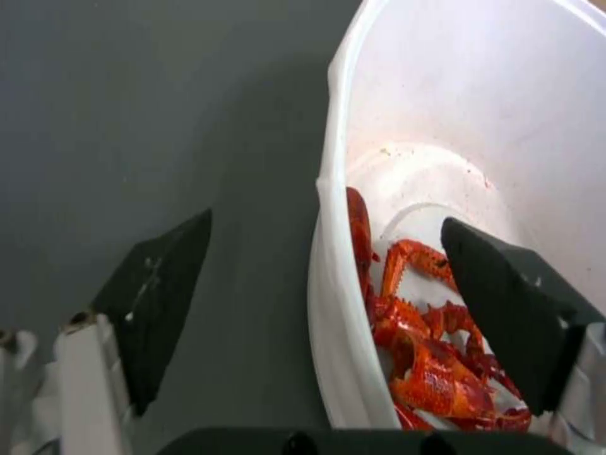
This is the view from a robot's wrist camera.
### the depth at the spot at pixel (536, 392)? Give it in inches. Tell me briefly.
3.1 inches.

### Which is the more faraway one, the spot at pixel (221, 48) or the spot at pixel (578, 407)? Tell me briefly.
The spot at pixel (221, 48) sits farther back.

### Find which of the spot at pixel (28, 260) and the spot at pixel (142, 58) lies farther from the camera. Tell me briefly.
The spot at pixel (142, 58) is deeper.

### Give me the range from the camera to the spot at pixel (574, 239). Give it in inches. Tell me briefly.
About 7.3 inches.

